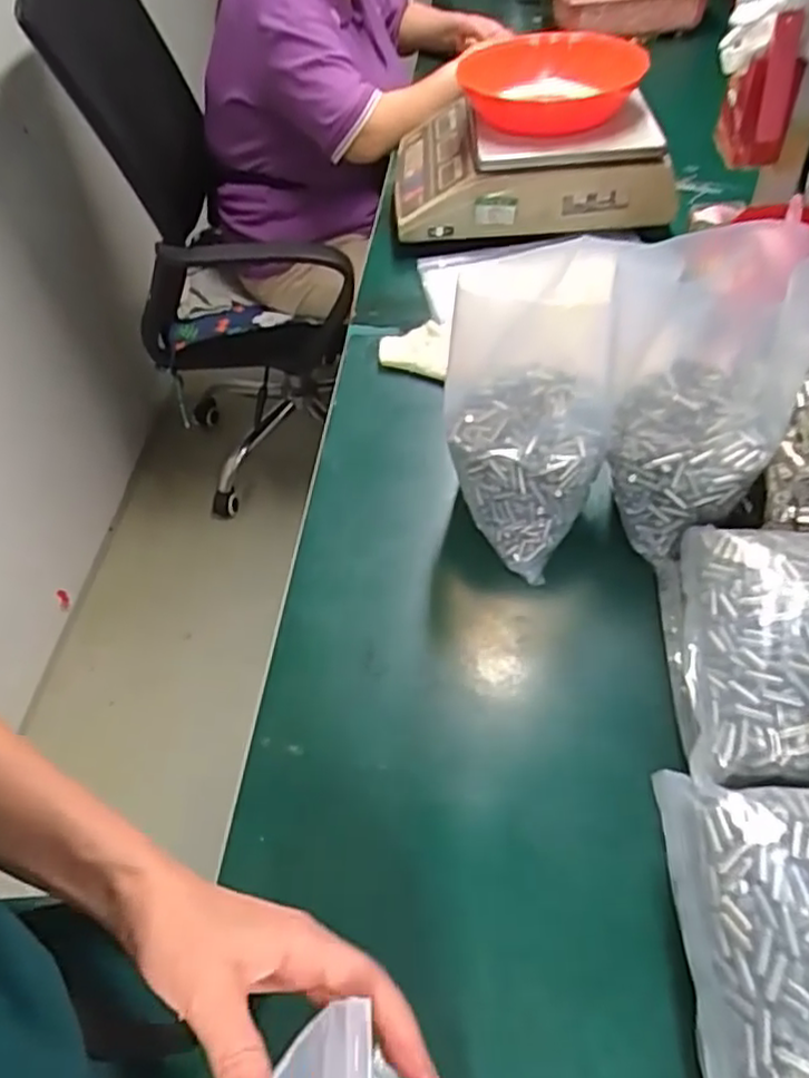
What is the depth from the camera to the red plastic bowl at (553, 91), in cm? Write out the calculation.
Edges: (456, 69), (649, 69)
Actual size across the view ≈ 23.7 cm
Size in pixels = 649 − 456 = 193 px
Focal length ≈ 740 px
Depth = focal length × actual size ÷ size in pixels = 740 × 23.7 ÷ 193 = 90.9 cm
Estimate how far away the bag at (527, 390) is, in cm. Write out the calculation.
Edges: (571, 240), (529, 583)
Actual size across the view ≈ 25.9 cm
Size in pixels = √((571 − 529)² + (583 − 240)²) = 346 px
Depth = focal length × actual size ÷ size in pixels = 740 × 25.9 ÷ 346 = 55.4 cm
